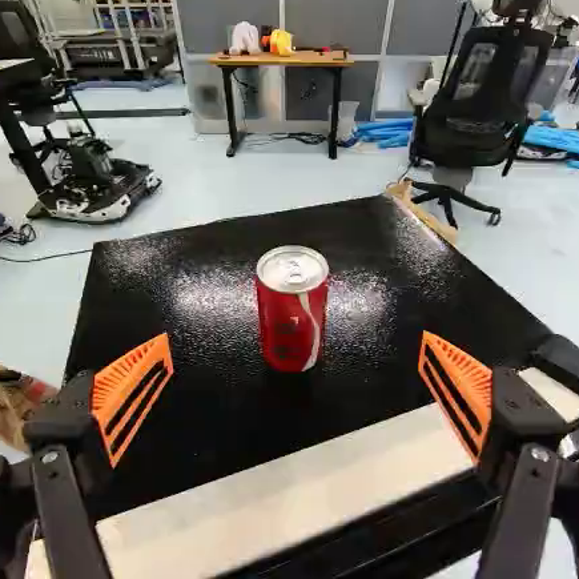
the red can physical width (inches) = 2.1
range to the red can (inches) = 9.4
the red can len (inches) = 4.4
